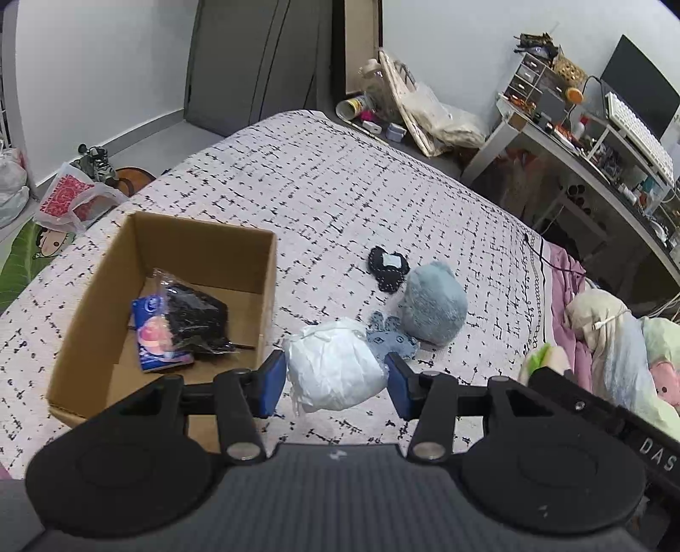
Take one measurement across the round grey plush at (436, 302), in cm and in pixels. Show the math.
Physical size ~ 7.1 cm
Endpoints: (404, 294), (467, 310)
Size in pixels = sqrt((467 - 404)**2 + (310 - 294)**2) = 65 px
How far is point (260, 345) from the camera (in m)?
0.211
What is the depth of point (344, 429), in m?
0.272
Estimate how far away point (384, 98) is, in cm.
82.0
